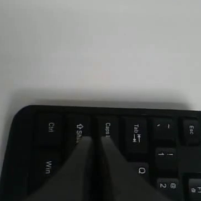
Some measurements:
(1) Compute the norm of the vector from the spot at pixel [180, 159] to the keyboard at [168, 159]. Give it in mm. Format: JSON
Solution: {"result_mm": 10}
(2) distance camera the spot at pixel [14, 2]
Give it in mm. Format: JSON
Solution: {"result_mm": 219}
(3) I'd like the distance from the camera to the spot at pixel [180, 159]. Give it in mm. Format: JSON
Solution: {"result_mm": 182}
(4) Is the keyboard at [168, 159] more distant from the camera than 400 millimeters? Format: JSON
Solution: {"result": false}
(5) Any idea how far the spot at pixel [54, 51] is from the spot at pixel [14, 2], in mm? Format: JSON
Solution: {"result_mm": 54}
